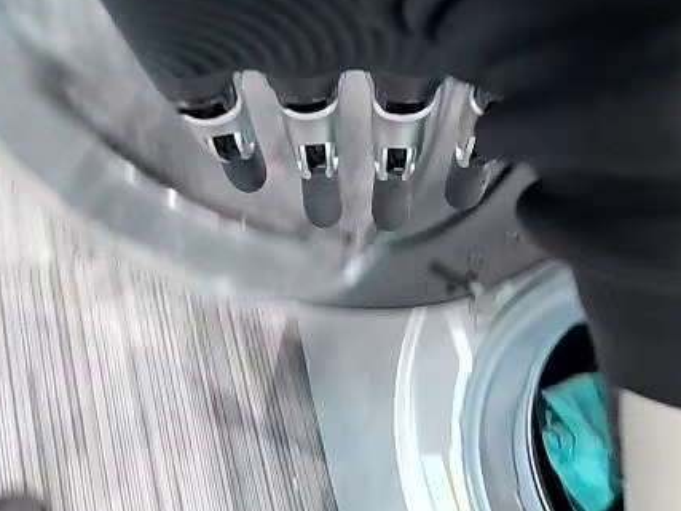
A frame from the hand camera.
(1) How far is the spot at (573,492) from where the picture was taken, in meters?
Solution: Estimated at 0.382 metres.
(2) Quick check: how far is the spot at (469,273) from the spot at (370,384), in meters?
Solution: Around 0.178 metres.
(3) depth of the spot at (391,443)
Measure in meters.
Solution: 0.443 metres or so.
